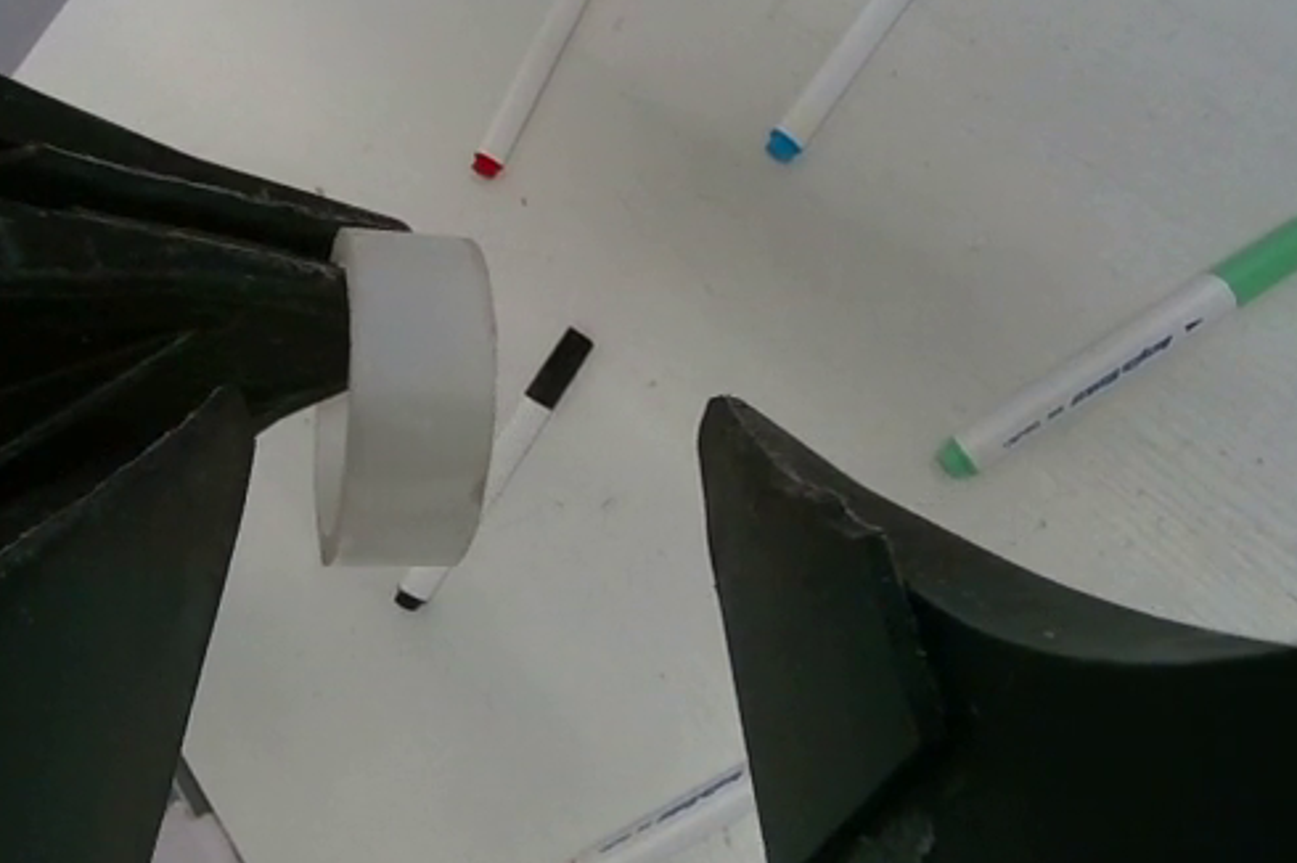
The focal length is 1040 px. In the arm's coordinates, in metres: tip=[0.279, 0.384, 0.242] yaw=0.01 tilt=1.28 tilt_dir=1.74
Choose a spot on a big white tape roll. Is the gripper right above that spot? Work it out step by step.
Big white tape roll: pixel (406, 438)
Where the gripper would land: (473, 422)
Gap right in the image ~ -0.002 m
Gap up in the image ~ -0.005 m
Image right, in the arm's axes = (cos(yaw), sin(yaw)) = (cos(0.01), sin(0.01)) = (1.000, 0.010)
Image up, in the arm's axes = (-sin(yaw), cos(yaw)) = (-0.010, 1.000)
Move = gap right * image right + gap up * image up = -0.002 * (1.000, 0.010) + (-0.005) * (-0.010, 1.000) = (-0.002, -0.005) m
Target = tip + move = (0.279, 0.384) + (-0.002, -0.005) = (0.277, 0.379) m
Distance to move = sqrt((-0.002)**2 + (-0.005)**2) = 0.005 m
Lined up (within 0.02 m)? 0.005 < 0.02, so yes
